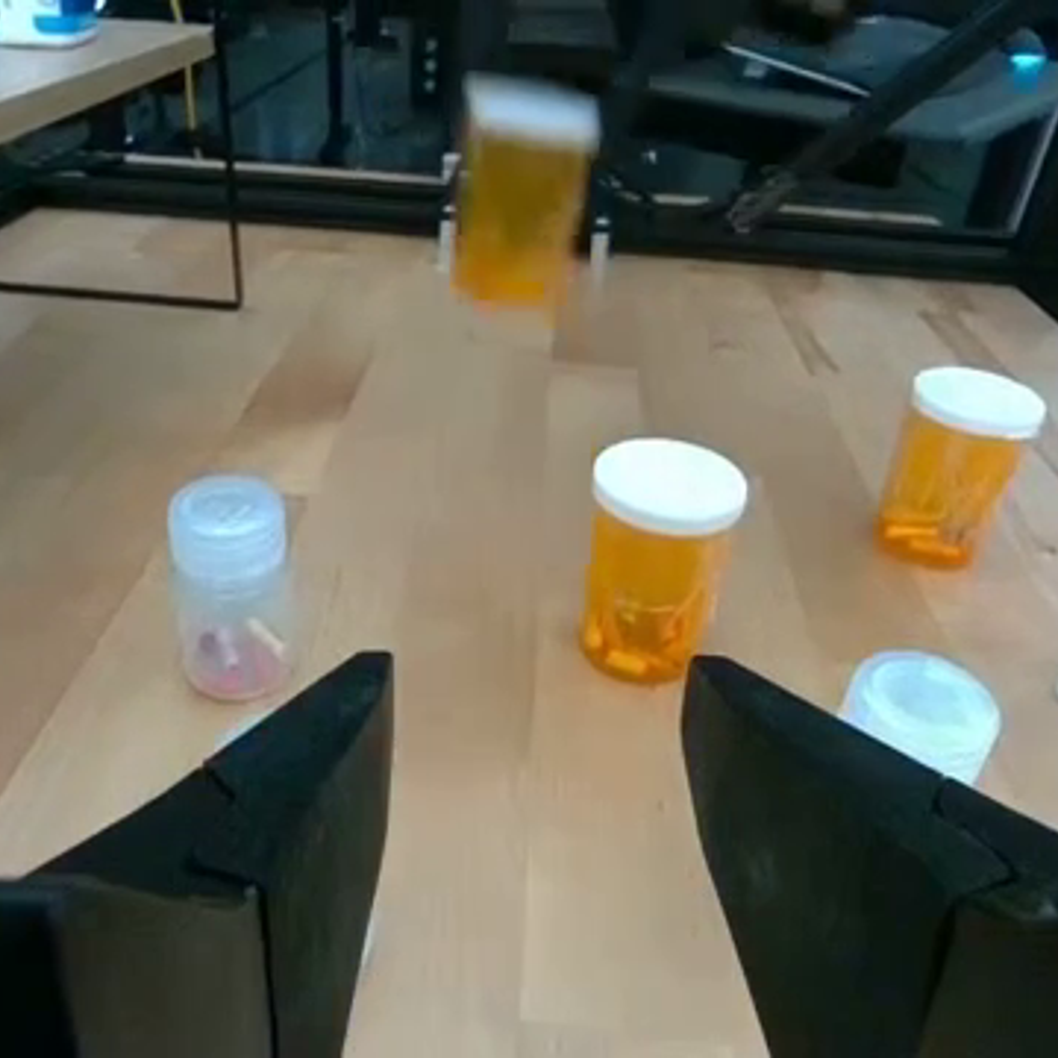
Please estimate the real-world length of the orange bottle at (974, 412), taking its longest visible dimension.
Approximately 0.07 metres
